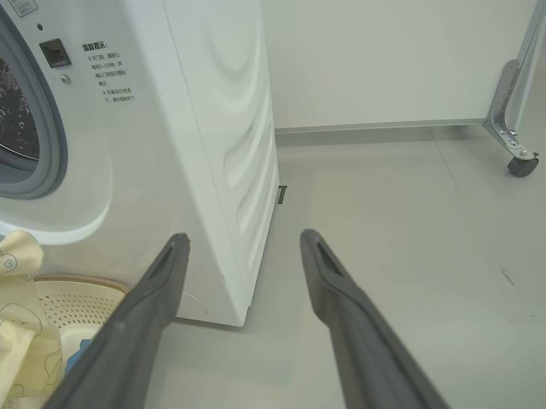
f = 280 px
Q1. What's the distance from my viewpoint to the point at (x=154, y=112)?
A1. Approximately 228 mm

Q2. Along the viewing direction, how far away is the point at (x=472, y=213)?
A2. Approximately 674 mm

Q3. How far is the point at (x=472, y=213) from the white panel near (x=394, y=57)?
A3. Approximately 430 mm

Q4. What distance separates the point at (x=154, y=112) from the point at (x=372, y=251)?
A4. Approximately 535 mm

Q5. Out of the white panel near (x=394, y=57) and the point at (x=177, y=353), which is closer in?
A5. The point at (x=177, y=353)

